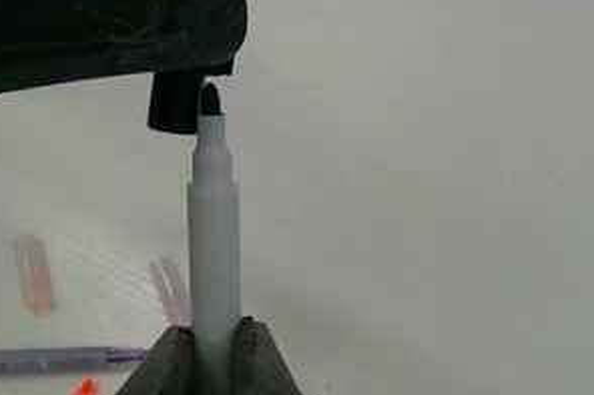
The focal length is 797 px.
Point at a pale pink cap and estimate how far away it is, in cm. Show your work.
Position in the image: (33, 271)
Edges: (28, 236), (42, 315)
Size in pixels = sqrt((42 - 28)^2 + (315 - 236)^2) = 80 px
Physical size ≈ 4.3 cm
Depth = focal length * physical size / size in pixels = 797 * 4.3 / 80 = 42.8 cm
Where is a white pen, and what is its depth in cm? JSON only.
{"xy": [211, 255], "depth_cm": 13.7}
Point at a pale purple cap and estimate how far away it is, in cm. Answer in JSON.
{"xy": [171, 287], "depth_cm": 38.6}
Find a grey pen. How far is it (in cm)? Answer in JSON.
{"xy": [33, 362], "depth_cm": 38.0}
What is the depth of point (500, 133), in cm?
38.8
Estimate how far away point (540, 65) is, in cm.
39.7
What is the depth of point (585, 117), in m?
0.383
